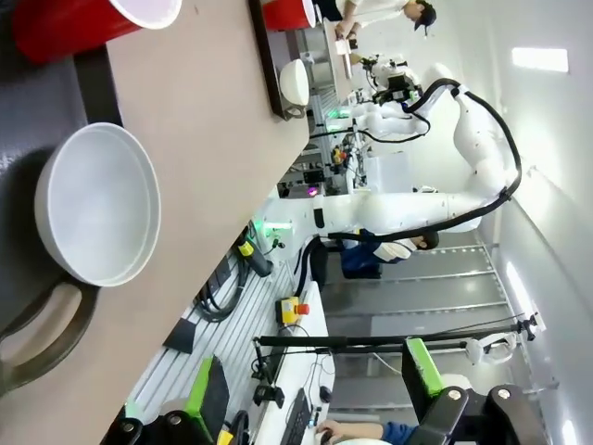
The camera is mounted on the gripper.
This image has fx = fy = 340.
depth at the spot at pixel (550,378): 2.35m
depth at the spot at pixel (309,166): 2.48m
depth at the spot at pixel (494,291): 3.39m
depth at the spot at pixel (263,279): 1.00m
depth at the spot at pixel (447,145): 4.12m
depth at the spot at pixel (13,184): 0.17m
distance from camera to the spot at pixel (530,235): 3.04m
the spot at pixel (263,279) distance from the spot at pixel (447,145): 4.04m
